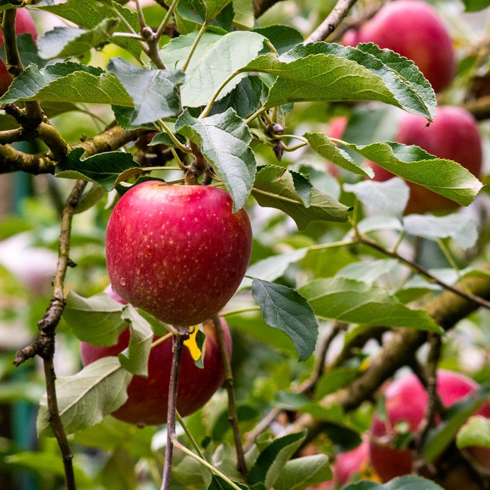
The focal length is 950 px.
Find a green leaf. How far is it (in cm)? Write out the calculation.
Position in the image: (346, 77)
Edge pixels: (248, 65), (433, 90)
Apparent size = sqrt((433 - 248)^2 + (90 - 65)^2) = 187 px
Physical size ≈ 8.5 cm
Depth = focal length * physical size / apparent size = 950 * 8.5 / 187 = 43.2 cm
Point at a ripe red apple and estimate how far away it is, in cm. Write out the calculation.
Position in the image: (158, 377)
Edge pixels: (85, 364), (223, 367)
Apparent size = sqrt((223 - 85)^2 + (367 - 364)^2) = 138 px
Physical size ≈ 8.6 cm
Depth = focal length * physical size / apparent size = 950 * 8.6 / 138 = 59.2 cm
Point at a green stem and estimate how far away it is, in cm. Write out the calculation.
Position in the image: (217, 94)
Edge pixels: (199, 118), (237, 69)
Apparent size = sqrt((237 - 199)^2 + (118 - 69)^2) = 62 px
Physical size ≈ 2.9 cm
Depth = focal length * physical size / apparent size = 950 * 2.9 / 62 = 44.4 cm
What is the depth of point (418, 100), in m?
0.42
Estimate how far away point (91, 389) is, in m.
0.56
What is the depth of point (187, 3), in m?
0.49
